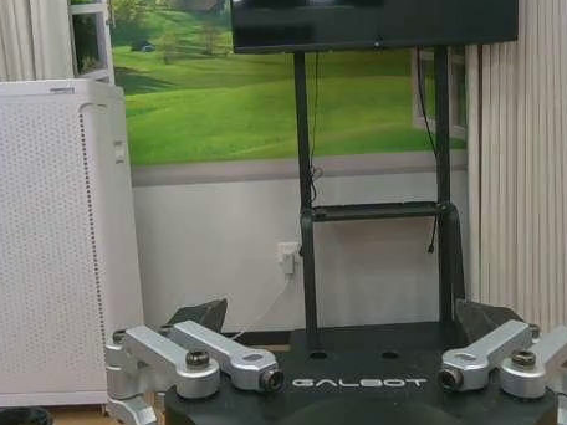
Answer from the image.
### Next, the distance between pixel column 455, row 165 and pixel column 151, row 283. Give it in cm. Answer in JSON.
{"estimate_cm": 135}

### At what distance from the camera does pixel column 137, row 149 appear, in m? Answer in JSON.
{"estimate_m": 2.00}

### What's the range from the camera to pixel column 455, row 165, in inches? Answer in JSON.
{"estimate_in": 75}

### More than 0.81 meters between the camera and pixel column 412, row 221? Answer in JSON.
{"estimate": true}

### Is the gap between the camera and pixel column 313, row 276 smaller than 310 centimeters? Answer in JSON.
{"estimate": true}

